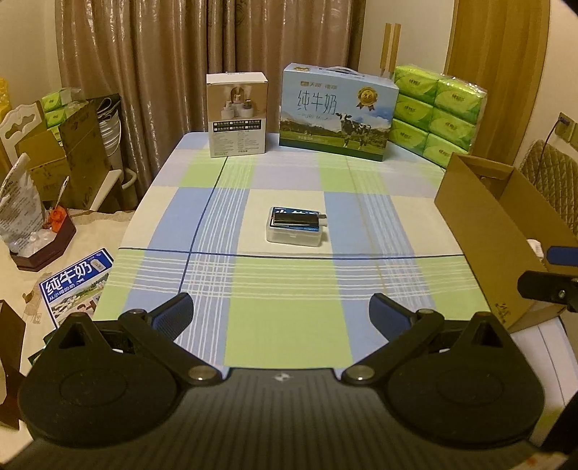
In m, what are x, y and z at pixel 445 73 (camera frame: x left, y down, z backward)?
(-0.476, -0.459, -0.585)

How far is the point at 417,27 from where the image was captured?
646 mm

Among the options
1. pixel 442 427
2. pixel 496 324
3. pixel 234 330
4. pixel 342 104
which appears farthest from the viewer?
pixel 342 104

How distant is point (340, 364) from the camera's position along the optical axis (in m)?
0.28

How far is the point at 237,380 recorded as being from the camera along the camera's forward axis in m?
0.06

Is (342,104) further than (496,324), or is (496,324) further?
(342,104)

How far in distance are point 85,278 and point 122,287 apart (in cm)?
30.8

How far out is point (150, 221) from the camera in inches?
17.07

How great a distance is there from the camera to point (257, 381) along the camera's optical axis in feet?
0.19

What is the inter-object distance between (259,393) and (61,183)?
1.14m

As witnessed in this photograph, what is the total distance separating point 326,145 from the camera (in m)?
0.64

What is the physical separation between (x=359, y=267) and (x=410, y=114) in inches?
20.58

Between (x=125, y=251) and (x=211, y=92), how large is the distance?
355 millimetres

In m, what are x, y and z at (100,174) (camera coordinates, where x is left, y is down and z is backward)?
(0.868, -0.268, -1.059)

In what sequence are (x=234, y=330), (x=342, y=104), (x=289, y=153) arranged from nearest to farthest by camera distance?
(x=234, y=330) < (x=342, y=104) < (x=289, y=153)

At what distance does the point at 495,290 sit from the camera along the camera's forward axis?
1.046ft

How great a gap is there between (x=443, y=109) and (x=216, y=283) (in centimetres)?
67.7

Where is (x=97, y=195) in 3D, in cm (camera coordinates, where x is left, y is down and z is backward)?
(83.7, -15.6, -101.1)

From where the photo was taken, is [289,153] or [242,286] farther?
[289,153]

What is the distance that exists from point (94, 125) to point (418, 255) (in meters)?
1.33

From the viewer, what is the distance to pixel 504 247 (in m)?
0.30

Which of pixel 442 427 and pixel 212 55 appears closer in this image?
pixel 442 427

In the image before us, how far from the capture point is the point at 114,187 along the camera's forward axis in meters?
1.13
